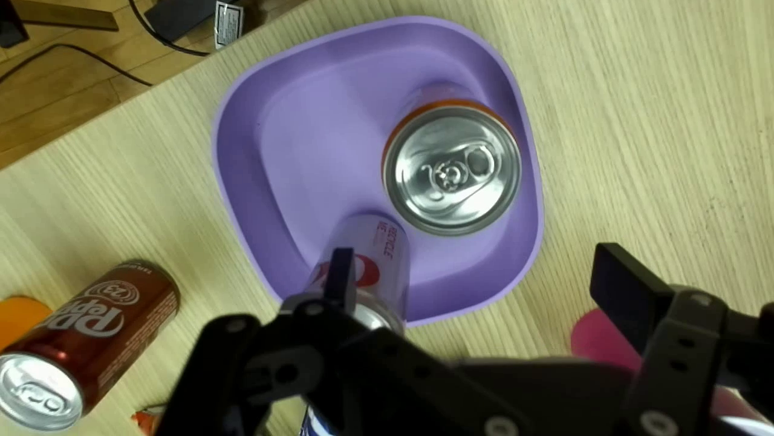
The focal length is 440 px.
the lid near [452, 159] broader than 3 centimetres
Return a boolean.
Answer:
true
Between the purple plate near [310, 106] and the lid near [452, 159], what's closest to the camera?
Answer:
lid
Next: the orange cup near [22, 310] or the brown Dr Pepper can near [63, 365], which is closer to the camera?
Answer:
brown Dr Pepper can
